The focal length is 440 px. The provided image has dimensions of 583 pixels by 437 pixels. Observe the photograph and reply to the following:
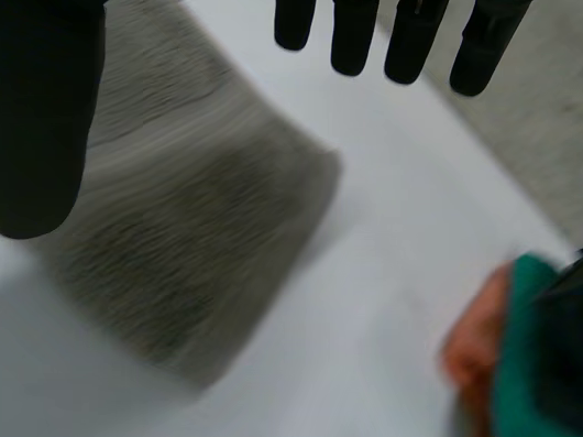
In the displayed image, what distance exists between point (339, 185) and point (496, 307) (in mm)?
137

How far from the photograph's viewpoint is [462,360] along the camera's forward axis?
0.262m

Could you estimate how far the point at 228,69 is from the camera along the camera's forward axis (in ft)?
1.004

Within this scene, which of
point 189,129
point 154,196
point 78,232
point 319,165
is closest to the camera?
point 78,232

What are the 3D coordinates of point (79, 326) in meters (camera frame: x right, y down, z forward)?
(-0.079, 0.040, 0.160)

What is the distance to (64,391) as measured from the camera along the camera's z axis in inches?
5.75

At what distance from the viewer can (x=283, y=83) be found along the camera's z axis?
0.343 meters

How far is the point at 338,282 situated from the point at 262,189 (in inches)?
2.78

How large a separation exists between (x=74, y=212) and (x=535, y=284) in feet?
0.947

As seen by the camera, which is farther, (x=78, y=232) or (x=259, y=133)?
(x=259, y=133)

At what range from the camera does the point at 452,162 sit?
486mm

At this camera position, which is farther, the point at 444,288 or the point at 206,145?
the point at 444,288

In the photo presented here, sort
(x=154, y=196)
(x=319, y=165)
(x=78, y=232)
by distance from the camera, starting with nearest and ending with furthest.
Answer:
(x=78, y=232)
(x=154, y=196)
(x=319, y=165)

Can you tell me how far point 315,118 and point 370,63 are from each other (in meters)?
0.192

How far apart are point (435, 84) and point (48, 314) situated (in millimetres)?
581

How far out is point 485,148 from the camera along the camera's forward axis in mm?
602

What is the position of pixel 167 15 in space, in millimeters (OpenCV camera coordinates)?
(-86, -142, 295)

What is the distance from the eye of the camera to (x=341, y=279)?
26.0 cm

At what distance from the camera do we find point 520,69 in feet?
1.796

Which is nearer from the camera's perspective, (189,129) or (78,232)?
(78,232)

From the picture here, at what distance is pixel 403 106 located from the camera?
19.11 inches

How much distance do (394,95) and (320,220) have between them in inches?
10.68

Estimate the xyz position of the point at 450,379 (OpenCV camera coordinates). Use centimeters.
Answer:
(9.8, 9.9, 27.1)
